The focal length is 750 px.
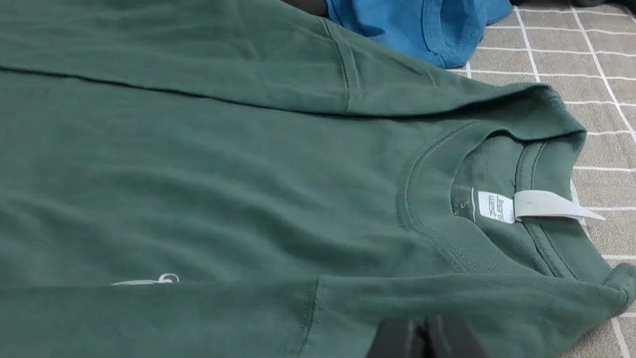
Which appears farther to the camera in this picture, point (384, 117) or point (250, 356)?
point (384, 117)

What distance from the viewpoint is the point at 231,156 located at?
429 mm

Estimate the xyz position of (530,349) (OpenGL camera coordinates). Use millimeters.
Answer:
(88, -71, -306)

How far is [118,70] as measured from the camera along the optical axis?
48.1cm

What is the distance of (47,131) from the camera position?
43.4 centimetres

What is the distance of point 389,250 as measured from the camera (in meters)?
0.358

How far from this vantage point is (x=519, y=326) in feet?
1.030

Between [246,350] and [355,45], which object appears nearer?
[246,350]

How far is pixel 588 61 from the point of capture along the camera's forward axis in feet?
1.737

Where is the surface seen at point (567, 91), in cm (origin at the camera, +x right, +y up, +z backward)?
(16.7, 5.9, -49.4)

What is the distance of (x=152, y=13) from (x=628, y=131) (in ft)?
1.049

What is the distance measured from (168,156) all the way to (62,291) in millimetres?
107

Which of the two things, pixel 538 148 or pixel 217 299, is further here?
pixel 538 148

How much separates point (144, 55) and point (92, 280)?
0.631ft

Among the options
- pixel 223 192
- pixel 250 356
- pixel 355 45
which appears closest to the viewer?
pixel 250 356

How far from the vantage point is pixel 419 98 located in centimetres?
46.2

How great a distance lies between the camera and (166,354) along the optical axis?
313mm

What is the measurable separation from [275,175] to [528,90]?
0.162 meters

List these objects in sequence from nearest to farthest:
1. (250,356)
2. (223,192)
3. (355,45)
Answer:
(250,356) < (223,192) < (355,45)

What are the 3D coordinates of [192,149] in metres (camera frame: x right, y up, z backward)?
(-0.069, 0.016, -0.431)

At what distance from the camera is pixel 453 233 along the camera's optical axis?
0.370 meters

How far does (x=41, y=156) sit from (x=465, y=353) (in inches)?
14.15

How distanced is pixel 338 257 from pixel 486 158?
0.119m
